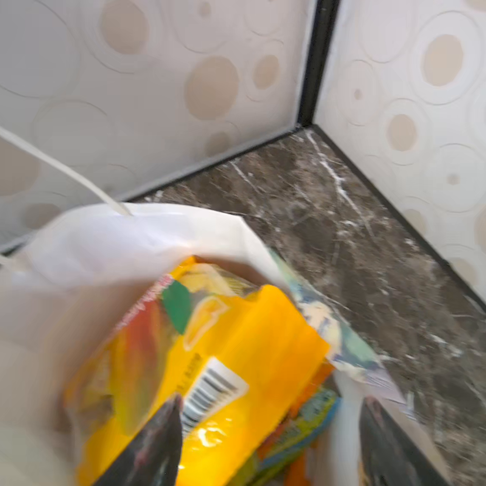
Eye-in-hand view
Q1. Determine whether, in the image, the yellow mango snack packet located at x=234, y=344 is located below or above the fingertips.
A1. above

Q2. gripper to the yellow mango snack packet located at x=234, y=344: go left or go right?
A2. left

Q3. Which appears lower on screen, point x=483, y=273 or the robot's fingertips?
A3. the robot's fingertips

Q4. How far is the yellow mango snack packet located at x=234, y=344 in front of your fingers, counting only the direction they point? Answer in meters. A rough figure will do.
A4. 0.04

